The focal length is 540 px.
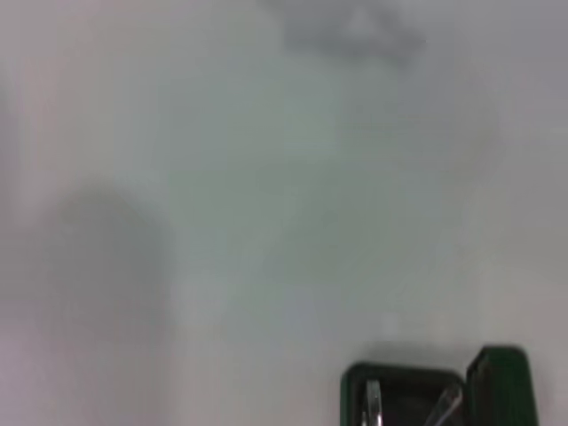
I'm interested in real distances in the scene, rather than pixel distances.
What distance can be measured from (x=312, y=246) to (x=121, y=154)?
0.128 meters

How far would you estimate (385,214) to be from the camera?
333mm

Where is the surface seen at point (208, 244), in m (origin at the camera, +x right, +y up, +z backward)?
(-0.048, -0.018, -0.311)

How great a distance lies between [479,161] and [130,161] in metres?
0.216

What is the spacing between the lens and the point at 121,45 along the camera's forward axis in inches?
13.85

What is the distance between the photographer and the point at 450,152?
34.3 cm

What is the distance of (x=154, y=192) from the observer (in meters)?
0.319

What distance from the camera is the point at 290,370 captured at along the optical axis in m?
0.290

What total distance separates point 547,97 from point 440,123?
80 millimetres

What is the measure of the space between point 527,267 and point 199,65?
0.781 feet

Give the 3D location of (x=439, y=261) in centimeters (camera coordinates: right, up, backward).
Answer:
(8.9, -2.8, -32.2)

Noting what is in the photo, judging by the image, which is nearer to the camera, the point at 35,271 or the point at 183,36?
the point at 35,271

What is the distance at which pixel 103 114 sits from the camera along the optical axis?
1.094 feet

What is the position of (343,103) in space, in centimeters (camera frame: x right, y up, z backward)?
(3.5, 7.2, -35.1)

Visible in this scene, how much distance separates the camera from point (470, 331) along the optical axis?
1.003 ft

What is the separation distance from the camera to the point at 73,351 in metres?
0.277

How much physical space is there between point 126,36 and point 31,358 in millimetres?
207

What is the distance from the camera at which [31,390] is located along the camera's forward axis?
266 millimetres

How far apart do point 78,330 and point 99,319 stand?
0.45 inches
